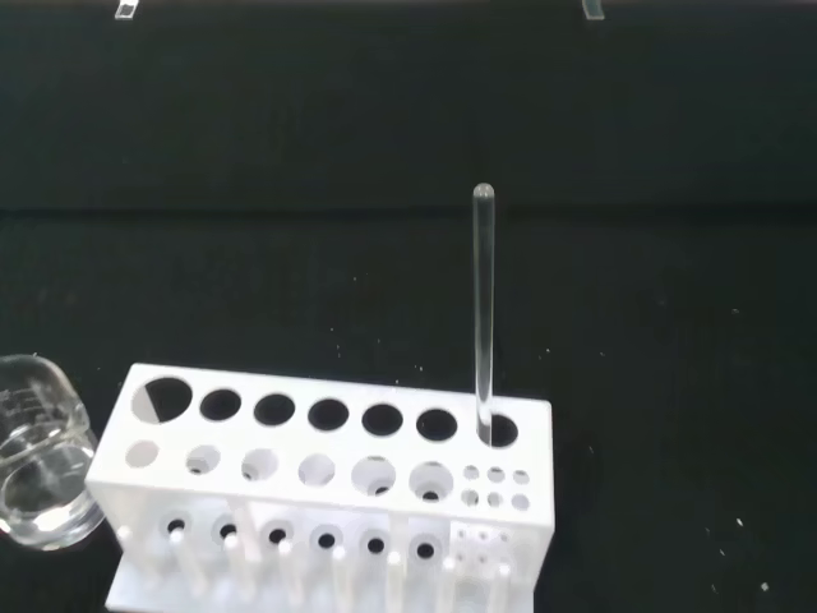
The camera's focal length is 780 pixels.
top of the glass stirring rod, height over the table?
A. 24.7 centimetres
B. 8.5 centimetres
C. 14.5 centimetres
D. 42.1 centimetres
A.
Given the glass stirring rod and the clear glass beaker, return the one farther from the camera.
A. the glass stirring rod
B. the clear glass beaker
B.
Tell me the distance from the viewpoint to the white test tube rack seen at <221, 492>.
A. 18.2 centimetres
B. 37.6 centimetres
B.
